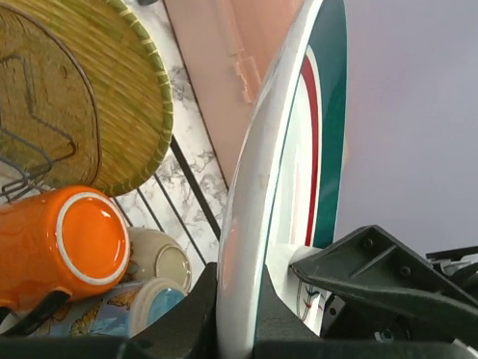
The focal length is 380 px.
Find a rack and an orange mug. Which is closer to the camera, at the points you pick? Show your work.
Rack: at (24, 182), depth ≈ 33.2 cm
Orange mug: at (41, 252), depth ≈ 24.6 cm
Depths: 24.6 < 33.2
Closer: orange mug
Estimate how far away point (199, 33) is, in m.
0.627
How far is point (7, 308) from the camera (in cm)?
27.0
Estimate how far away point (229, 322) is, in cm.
8.5
